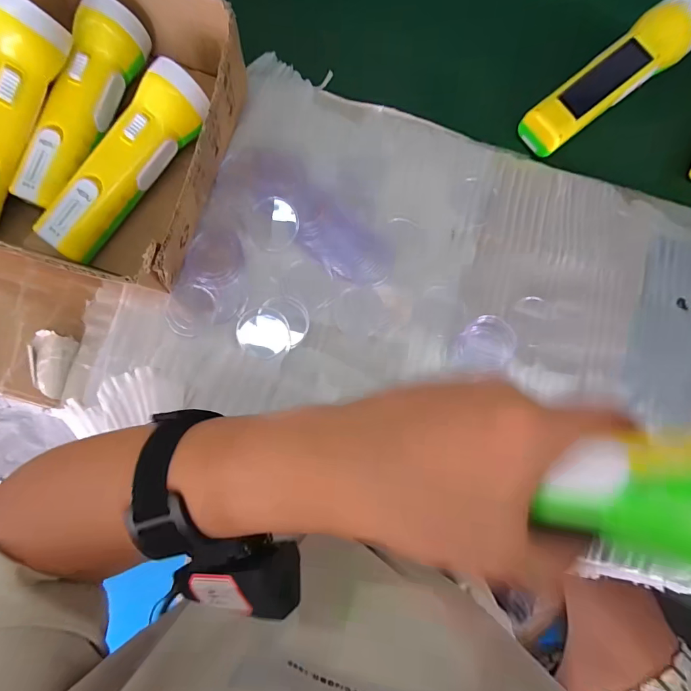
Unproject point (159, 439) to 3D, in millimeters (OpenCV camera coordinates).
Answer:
(-96, 48, 191)

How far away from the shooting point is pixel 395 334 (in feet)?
1.120

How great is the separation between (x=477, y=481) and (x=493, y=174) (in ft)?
1.048

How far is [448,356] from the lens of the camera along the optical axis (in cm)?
34.6

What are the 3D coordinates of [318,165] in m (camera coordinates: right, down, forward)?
(-0.026, -0.156, 0.343)

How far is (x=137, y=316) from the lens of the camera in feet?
1.027

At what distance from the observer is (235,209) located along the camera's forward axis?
1.092 feet

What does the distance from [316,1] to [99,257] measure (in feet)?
2.045

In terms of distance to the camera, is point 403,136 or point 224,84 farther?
point 403,136

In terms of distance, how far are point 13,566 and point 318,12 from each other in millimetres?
833

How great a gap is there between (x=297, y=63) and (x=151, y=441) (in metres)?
0.741

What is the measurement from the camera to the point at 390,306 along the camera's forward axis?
0.343 metres

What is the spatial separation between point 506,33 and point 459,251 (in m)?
0.508

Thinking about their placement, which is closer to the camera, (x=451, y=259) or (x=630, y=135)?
(x=451, y=259)

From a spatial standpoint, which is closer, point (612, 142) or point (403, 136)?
point (403, 136)

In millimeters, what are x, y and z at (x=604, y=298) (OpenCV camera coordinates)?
(228, -41, 372)

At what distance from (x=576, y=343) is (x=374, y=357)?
0.591ft

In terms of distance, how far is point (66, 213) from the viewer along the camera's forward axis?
27.7cm

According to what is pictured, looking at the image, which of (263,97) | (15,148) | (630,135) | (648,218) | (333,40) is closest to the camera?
(15,148)

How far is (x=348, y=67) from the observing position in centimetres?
70.6

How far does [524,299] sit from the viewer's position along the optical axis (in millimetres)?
361

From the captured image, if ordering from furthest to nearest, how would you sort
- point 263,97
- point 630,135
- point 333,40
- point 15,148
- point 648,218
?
point 333,40 → point 630,135 → point 648,218 → point 263,97 → point 15,148

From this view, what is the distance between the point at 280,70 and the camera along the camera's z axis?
14.07 inches
